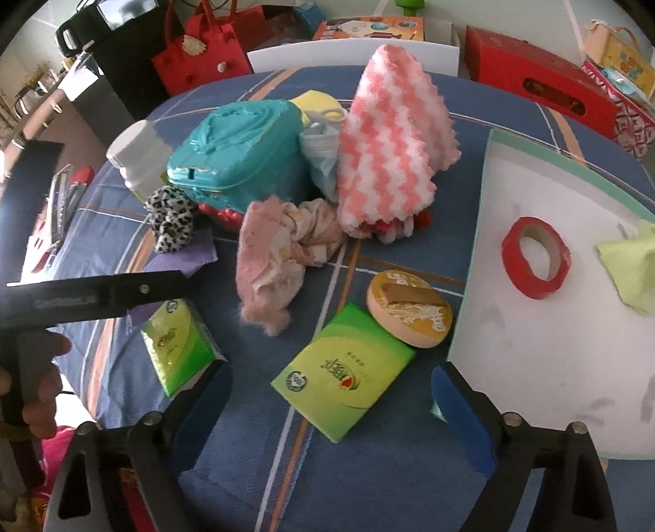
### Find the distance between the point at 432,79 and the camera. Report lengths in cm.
The camera is 29.5 cm from the point at 432,79.

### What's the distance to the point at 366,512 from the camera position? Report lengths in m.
Close to 0.103 m.

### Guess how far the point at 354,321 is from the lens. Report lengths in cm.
About 13.7 cm.

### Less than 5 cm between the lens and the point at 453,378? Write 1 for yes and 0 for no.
0

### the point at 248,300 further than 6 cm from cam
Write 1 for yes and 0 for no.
1

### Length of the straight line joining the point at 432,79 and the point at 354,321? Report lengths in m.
About 0.362 m, straight-line.

